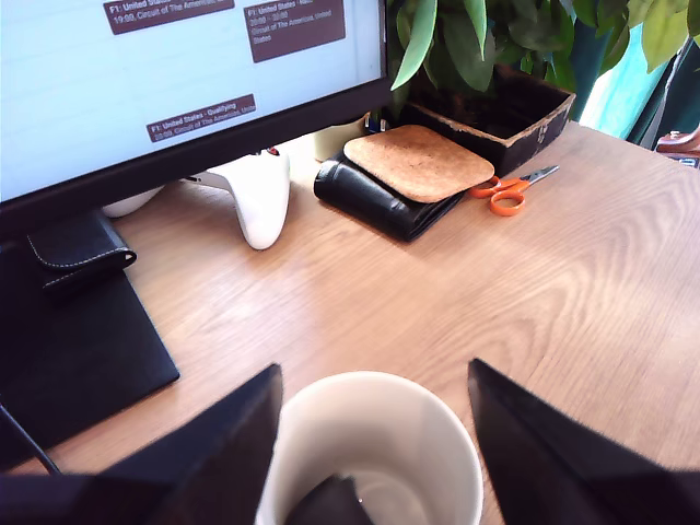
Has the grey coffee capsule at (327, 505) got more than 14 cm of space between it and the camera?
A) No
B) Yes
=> B) Yes
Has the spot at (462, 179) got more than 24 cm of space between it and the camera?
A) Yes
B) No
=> A) Yes
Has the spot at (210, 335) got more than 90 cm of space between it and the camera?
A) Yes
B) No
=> B) No
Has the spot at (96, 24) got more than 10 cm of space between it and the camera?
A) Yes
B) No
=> A) Yes
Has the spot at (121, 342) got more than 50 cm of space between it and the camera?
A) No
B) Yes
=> A) No
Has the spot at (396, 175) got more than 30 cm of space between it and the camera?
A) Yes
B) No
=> A) Yes
